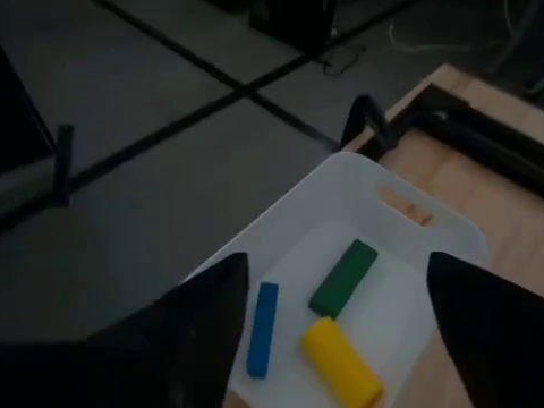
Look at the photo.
Depth-wise, of the yellow block @ (340,362) and the green bar @ (343,278), the nearer is the yellow block.
Depth-wise, of the blue bar @ (263,329) and the surface at (400,280), the nearer is the blue bar @ (263,329).
Depth-wise, of the surface at (125,280) and the surface at (237,57), the nearer is the surface at (125,280).
Depth-wise, of the surface at (483,111) and the surface at (388,178), the nearer is the surface at (388,178).
